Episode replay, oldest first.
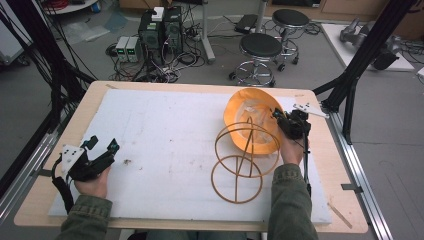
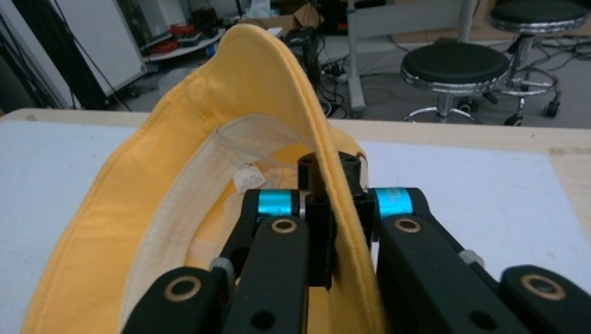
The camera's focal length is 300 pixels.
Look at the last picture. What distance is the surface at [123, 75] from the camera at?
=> 220 centimetres
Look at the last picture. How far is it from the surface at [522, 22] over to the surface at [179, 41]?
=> 241 centimetres
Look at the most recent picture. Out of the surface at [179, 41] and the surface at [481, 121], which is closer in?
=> the surface at [481, 121]
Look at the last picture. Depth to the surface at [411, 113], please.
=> 148 centimetres
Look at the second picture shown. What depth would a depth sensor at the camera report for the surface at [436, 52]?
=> 102 centimetres
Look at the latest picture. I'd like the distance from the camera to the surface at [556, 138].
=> 32 centimetres
